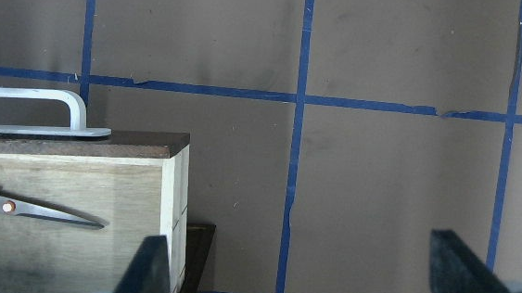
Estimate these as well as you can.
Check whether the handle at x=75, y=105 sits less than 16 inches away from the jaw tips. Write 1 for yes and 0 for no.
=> 1
